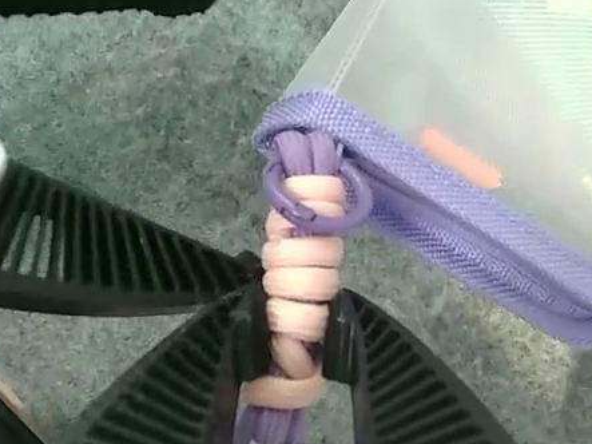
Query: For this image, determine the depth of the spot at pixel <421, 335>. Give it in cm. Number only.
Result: 27.3
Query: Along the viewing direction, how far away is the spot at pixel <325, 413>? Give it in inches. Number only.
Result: 10.7
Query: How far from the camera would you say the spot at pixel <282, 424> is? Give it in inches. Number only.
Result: 4.9
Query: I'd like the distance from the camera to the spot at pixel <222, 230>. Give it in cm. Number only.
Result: 27.0
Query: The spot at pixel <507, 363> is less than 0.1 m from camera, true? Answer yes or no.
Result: no
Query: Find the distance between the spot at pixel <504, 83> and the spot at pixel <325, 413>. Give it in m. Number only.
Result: 0.170
